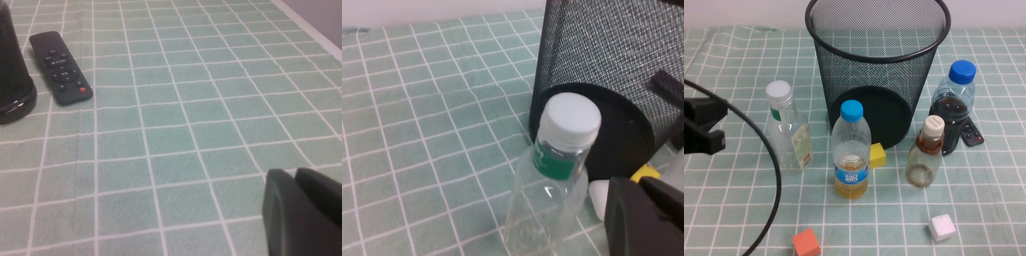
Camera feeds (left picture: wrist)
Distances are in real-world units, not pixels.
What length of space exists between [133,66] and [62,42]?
10.8cm

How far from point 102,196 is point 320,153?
0.23 meters

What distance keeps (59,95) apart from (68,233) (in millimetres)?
187

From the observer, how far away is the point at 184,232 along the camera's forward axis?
27.2 cm

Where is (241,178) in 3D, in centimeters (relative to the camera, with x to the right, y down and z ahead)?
(7.1, 4.3, 32.1)

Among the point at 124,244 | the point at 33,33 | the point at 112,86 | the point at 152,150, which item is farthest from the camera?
the point at 33,33

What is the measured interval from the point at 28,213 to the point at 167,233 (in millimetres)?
120

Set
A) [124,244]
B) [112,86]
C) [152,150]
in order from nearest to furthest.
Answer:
[124,244]
[152,150]
[112,86]

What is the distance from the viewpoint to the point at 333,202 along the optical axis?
0.09m

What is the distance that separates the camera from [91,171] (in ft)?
1.05

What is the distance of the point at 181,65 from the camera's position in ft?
1.57

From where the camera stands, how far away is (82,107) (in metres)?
0.40

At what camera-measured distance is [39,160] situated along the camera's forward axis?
327 millimetres

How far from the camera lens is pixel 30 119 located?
373 mm

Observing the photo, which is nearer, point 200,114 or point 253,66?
point 200,114

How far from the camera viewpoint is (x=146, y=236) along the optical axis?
0.27 meters

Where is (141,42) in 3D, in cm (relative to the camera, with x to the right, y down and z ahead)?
(-4.7, -15.3, 53.3)

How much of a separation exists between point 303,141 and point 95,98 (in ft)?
0.83

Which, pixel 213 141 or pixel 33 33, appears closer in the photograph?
pixel 213 141

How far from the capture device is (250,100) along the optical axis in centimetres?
42.3

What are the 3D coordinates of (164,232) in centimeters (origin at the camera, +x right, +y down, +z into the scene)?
(-0.5, 8.2, 27.1)

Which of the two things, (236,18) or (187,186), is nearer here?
(187,186)

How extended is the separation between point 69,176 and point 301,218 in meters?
0.27
